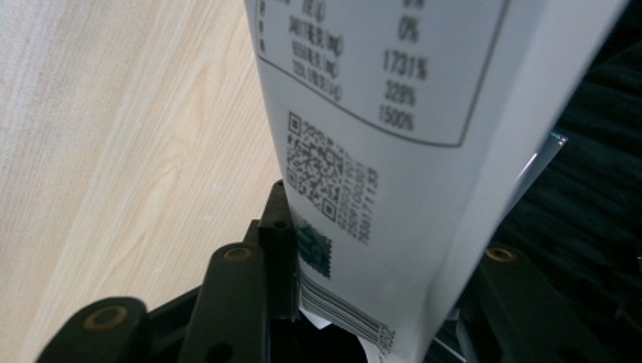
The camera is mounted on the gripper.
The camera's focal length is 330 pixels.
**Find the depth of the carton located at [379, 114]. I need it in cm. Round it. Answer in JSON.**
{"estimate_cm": 5}

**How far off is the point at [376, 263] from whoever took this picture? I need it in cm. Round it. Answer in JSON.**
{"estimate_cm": 7}

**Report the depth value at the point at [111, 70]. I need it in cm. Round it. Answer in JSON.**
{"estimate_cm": 18}

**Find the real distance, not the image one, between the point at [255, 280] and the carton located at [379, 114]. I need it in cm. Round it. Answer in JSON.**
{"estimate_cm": 4}

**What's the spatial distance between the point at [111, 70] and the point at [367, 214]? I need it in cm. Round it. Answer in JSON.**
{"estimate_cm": 18}

